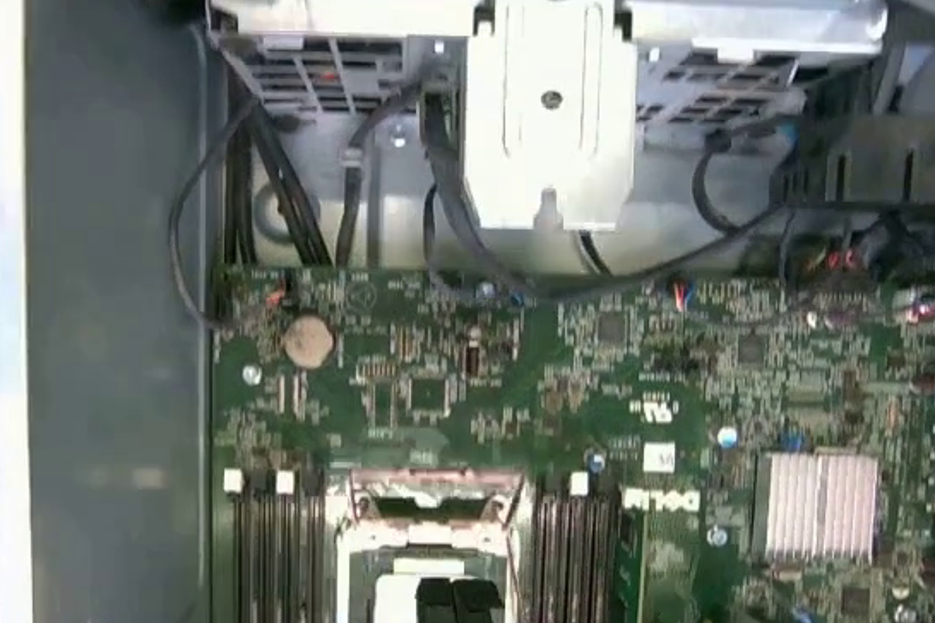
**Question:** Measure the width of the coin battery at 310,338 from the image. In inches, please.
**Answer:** Around 0.8 inches, I'd say.

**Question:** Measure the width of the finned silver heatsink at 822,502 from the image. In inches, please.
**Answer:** Around 1.8 inches, I'd say.

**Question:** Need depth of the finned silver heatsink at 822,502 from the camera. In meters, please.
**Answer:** Approximately 0.274 meters.

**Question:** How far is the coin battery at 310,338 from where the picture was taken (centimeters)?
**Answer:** The coin battery at 310,338 sits about 27.3 centimeters away.

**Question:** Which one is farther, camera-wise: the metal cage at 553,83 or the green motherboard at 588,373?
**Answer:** The green motherboard sits farther back.

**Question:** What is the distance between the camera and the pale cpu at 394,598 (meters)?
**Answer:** 0.277 meters or so.

